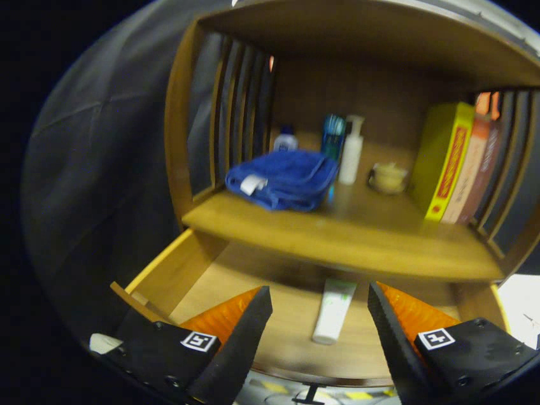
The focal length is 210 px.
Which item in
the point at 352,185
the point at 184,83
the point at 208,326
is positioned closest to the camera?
the point at 208,326

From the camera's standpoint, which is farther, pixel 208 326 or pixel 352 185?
pixel 352 185

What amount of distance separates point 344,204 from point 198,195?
282 mm

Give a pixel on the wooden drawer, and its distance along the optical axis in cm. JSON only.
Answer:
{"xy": [178, 274], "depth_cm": 30.5}

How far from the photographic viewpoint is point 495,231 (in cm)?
19.6

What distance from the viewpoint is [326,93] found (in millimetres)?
459

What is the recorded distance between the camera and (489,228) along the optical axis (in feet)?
0.710

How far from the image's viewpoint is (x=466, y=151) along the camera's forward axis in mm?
241

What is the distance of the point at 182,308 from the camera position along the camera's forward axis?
288mm

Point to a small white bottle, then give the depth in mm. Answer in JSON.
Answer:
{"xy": [286, 139], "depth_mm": 515}

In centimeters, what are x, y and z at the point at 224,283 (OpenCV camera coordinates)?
(-8.9, 16.3, 34.4)

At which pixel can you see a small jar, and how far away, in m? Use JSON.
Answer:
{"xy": [388, 177], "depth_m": 0.417}

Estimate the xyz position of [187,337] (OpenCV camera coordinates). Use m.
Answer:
(-0.044, 0.069, 0.071)

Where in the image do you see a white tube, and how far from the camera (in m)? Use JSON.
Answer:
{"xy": [334, 309], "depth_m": 0.264}

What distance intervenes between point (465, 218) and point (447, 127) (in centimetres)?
22.3

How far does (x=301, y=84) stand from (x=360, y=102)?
0.167 m

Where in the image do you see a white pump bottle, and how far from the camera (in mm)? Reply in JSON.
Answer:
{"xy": [351, 151], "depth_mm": 453}

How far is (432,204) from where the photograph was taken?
314 mm

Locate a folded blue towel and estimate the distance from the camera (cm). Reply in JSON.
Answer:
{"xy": [283, 179], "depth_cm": 35.9}

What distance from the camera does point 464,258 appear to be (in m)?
0.205

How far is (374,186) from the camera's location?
1.510 ft

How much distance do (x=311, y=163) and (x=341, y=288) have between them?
0.868 feet
